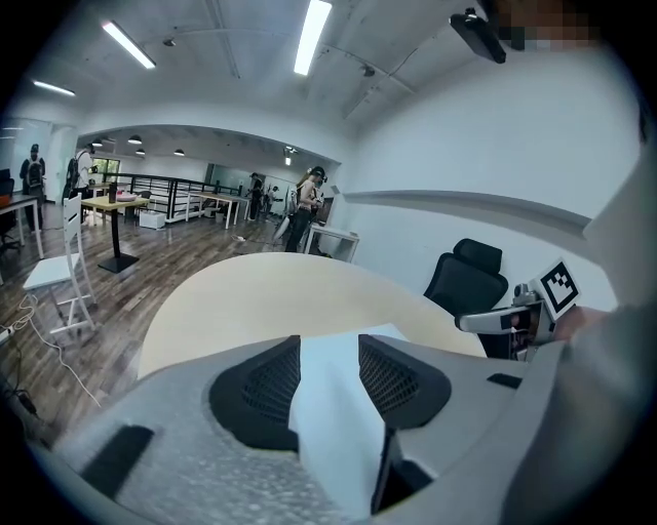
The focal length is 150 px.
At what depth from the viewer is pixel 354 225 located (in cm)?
269.9

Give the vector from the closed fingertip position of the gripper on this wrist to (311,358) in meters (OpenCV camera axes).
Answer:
(-0.028, 0.082, 0.080)

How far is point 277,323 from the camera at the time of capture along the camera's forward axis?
0.313 m

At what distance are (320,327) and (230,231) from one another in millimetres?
3765

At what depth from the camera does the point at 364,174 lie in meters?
2.349

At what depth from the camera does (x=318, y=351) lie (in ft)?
0.669

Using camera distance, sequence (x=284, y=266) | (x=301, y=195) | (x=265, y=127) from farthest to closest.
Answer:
(x=265, y=127) → (x=301, y=195) → (x=284, y=266)

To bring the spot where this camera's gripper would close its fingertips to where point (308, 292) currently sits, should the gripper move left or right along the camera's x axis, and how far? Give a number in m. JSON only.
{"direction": "left", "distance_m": 0.062}

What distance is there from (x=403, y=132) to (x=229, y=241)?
3322 millimetres

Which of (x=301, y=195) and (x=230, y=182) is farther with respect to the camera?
(x=230, y=182)

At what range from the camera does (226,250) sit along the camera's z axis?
90.32 inches

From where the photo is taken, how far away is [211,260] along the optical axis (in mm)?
1868

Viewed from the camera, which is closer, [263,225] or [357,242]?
[357,242]

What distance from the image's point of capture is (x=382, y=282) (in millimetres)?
756

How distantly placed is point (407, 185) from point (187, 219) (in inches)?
175.74

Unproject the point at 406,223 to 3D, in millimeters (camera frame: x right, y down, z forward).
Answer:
(882, -398, 1581)

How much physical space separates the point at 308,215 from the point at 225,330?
2072mm

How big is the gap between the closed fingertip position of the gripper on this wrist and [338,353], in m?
0.132

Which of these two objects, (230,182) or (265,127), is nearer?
(265,127)

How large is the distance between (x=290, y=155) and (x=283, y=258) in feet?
15.696

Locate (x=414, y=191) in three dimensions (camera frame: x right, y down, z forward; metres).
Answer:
(0.885, -0.681, 1.365)

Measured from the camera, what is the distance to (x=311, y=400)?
134 mm

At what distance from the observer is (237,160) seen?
3.824 m

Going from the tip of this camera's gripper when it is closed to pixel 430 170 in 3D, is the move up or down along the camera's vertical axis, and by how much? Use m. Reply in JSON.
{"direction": "up", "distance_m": 0.874}

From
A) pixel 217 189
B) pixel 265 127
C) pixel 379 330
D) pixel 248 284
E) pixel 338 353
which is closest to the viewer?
pixel 338 353

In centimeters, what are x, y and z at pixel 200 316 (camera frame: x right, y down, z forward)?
(-24.6, 11.3, 24.7)

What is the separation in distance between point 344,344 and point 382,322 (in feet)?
0.799
